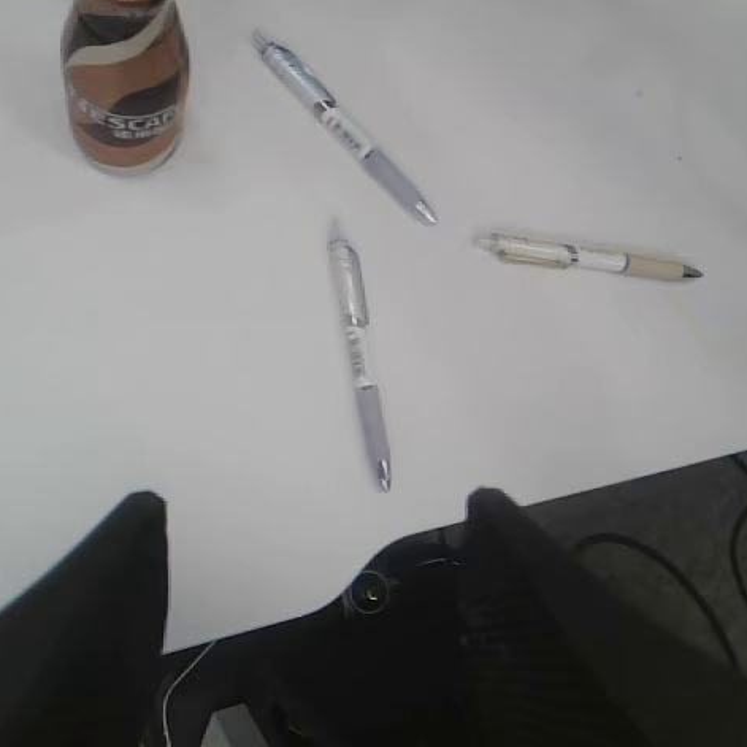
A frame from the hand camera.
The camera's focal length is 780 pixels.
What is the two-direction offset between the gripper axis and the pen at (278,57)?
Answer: Left by 19 mm, up by 63 mm
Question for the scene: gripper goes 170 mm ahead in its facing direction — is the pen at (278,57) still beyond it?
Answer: Yes
